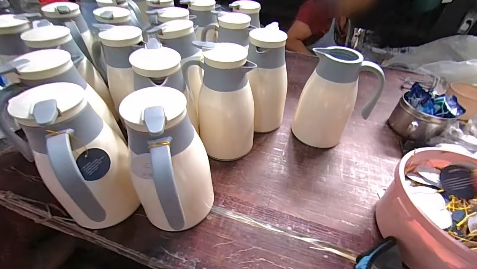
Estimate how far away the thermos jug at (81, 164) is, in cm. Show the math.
Edges: (42, 84), (114, 225)
True size ≈ 25.1 cm
Size in the image = √((114 - 42)² + (225 - 84)²) = 158 px
Focal length ≈ 230 px
Depth = focal length · true size / size in the image = 230 · 25.1 / 158 = 36.5 cm
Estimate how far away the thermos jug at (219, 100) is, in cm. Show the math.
Edges: (220, 42), (216, 159)
True size ≈ 25.9 cm
Size in the image = √((220 - 216)² + (159 - 42)²) = 117 px
Depth = focal length · true size / size in the image = 230 · 25.9 / 117 = 50.9 cm
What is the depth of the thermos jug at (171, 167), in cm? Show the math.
Edges: (154, 86), (182, 231)
True size ≈ 23.8 cm
Size in the image = √((182 - 154)² + (231 - 86)²) = 148 px
Depth = focal length · true size / size in the image = 230 · 23.8 / 148 = 37.0 cm
